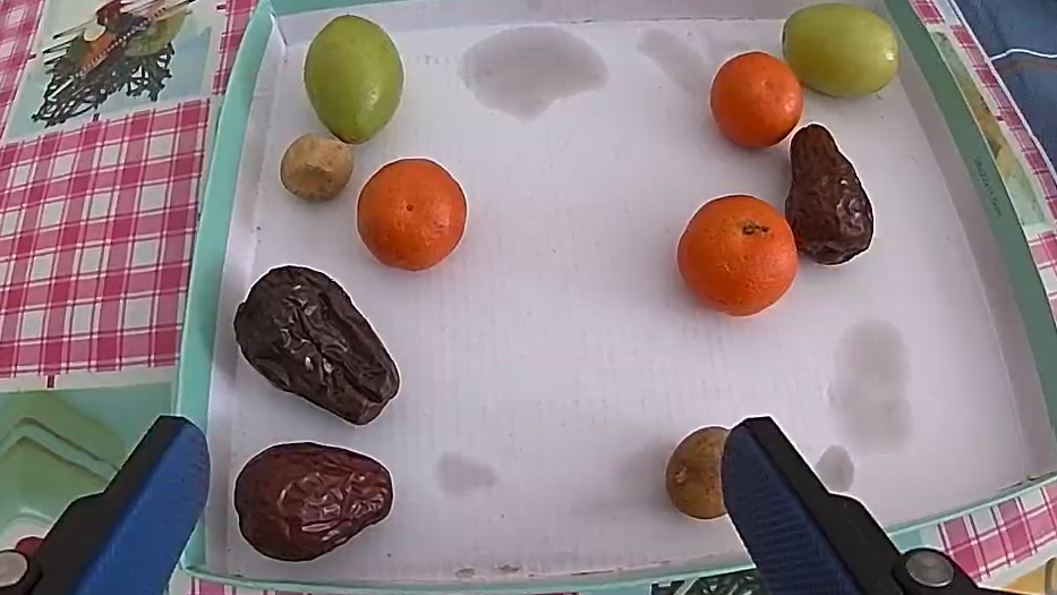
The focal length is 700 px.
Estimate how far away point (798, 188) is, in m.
0.22
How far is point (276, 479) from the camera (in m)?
0.18
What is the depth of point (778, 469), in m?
0.09
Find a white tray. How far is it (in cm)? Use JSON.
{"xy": [554, 358], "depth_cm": 22.1}
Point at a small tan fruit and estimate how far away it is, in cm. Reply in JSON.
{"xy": [692, 476], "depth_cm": 18.2}
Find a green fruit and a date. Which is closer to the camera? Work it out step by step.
Green fruit: pixel (352, 61), depth ≈ 24.7 cm
Date: pixel (303, 333), depth ≈ 20.1 cm
Comparison: 20.1 < 24.7
Closer: date
